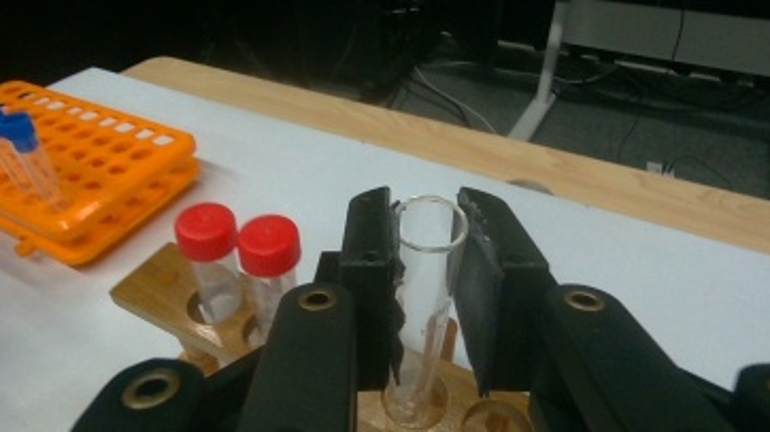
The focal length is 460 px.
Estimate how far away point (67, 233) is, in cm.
29.2
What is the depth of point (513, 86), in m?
1.862
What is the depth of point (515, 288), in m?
0.073
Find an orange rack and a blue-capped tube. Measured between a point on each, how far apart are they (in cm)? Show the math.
Orange rack: at (126, 167), depth ≈ 33.7 cm
Blue-capped tube: at (15, 126), depth ≈ 25.8 cm
Difference across the image ≈ 2.6 cm
Depth difference = 33.7 - 25.8 = 7.9 cm
Distance = sqrt(difference across the image^2 + depth difference^2) = sqrt(2.6^2 + 7.9^2) = 8.3 cm
